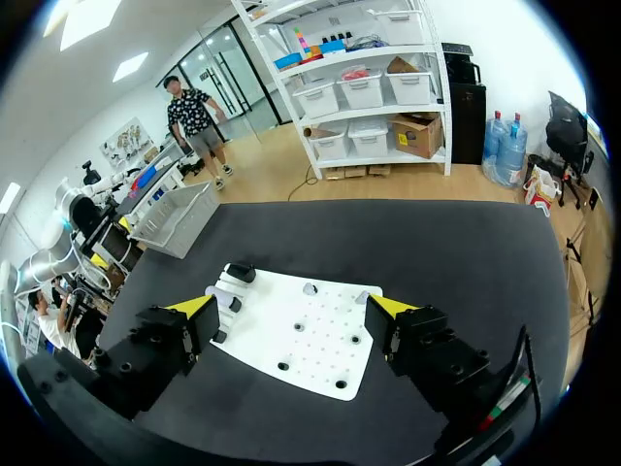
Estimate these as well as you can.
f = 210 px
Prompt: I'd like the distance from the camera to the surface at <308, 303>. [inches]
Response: Somewhere near 11.1 inches.

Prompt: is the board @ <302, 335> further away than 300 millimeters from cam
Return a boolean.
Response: false

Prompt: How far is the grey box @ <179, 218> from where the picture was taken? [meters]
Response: I'd estimate 0.470 meters.

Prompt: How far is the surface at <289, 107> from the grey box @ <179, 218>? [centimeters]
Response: Around 127.4 centimeters, point to point.

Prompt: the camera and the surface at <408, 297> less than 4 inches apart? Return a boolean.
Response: false

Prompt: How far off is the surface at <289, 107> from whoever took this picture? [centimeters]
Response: Roughly 136.0 centimeters from the viewpoint.

